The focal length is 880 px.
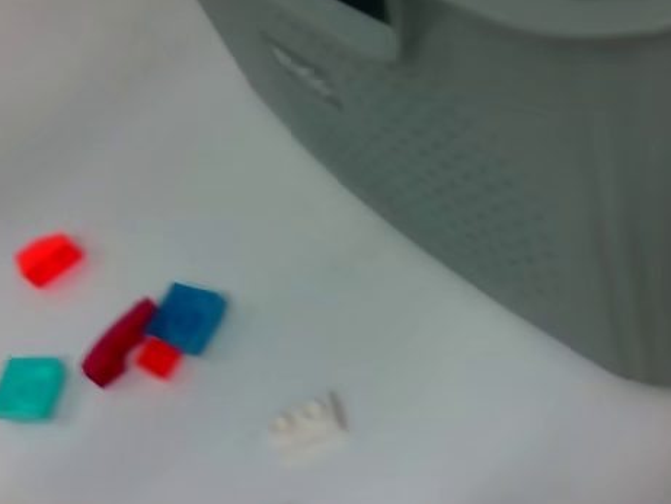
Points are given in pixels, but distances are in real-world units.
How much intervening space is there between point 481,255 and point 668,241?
0.339 feet

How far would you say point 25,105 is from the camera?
0.616 meters

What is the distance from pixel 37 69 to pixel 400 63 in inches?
17.86

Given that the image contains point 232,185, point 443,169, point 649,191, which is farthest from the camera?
point 232,185

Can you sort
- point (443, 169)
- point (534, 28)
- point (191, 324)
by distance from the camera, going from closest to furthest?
1. point (534, 28)
2. point (443, 169)
3. point (191, 324)

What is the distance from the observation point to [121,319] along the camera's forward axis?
0.443 m

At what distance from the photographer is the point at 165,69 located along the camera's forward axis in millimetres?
575

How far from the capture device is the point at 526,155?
0.246 meters

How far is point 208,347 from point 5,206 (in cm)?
21.1

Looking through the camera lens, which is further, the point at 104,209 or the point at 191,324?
the point at 104,209

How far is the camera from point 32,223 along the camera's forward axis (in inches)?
21.16

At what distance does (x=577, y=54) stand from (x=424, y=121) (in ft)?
0.309

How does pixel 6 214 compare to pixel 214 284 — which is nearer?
pixel 214 284

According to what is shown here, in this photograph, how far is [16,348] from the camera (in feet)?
1.575

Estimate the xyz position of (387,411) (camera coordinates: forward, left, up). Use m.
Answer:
(0.371, -0.022, -0.067)

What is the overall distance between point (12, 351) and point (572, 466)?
0.307m

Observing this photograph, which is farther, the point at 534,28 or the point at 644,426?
the point at 644,426

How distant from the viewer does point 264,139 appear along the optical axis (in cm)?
49.9

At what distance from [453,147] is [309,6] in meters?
0.063

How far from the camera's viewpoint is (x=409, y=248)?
0.415 meters

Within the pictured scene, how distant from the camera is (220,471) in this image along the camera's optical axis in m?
0.386

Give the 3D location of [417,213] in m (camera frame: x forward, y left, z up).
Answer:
(0.365, -0.033, 0.016)

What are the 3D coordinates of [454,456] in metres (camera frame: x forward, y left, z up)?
(0.349, -0.047, -0.081)
